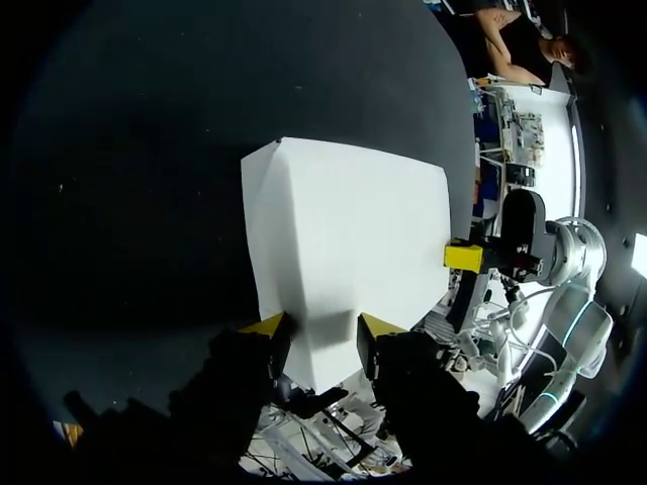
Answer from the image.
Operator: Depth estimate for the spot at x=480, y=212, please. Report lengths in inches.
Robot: That's 133.2 inches.
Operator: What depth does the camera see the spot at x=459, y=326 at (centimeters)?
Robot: Estimated at 108.7 centimeters.
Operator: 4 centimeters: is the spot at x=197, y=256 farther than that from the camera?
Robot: yes
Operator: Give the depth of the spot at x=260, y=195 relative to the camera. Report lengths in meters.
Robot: Around 0.096 meters.
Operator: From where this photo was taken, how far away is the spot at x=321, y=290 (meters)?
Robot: Its depth is about 0.095 meters.
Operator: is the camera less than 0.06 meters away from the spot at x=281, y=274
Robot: no
